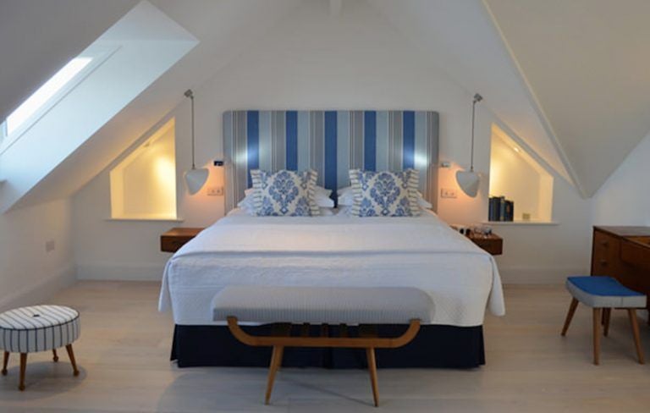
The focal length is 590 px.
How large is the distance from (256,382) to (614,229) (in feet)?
8.63

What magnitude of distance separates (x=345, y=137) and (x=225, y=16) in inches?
61.1

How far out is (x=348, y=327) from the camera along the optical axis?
321 centimetres

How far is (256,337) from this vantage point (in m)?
2.80

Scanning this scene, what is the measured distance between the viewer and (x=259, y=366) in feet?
10.6

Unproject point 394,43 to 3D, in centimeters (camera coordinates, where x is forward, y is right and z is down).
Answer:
(491, 59, -137)

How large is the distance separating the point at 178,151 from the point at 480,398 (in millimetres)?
3255

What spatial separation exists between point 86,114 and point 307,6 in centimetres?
203

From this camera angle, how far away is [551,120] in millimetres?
3902

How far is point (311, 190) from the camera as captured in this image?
458cm

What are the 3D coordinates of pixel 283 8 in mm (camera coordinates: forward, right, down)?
(4652, -333, -1576)

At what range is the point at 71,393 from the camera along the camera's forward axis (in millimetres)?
2916

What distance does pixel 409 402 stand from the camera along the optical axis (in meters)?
2.85

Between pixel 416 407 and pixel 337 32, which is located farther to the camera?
pixel 337 32

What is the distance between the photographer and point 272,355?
3.06 meters

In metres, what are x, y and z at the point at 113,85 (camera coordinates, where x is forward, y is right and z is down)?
(3.95, -1.42, -0.82)

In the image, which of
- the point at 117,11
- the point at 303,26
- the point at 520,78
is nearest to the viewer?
the point at 117,11

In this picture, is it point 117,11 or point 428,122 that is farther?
point 428,122

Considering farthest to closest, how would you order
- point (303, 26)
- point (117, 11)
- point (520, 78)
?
point (303, 26) → point (520, 78) → point (117, 11)

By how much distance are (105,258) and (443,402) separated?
3386 mm

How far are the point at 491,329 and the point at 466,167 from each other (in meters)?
1.62

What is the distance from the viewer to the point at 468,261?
125 inches

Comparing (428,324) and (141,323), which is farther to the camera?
(141,323)
